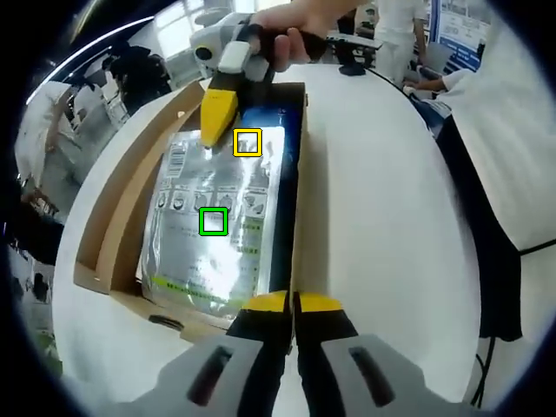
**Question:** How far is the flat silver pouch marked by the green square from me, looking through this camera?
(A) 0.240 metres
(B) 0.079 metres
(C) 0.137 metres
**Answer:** C

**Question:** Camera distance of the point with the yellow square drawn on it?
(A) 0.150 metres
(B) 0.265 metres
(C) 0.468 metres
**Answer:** A

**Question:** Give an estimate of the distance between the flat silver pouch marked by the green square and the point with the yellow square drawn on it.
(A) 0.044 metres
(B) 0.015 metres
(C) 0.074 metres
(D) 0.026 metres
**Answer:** C

